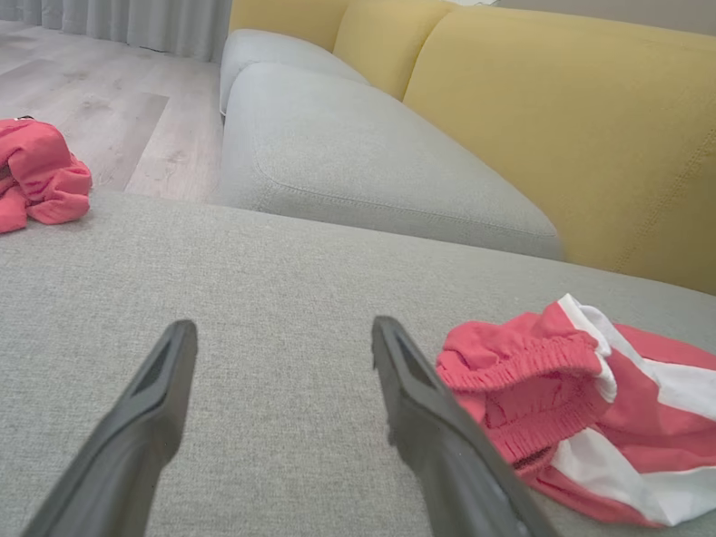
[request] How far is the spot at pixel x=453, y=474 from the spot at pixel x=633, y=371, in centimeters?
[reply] 23.2
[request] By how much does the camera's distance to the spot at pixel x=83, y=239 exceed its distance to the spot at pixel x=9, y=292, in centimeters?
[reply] 6.9
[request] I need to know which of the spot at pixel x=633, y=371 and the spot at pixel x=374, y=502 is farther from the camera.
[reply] spot at pixel x=633, y=371
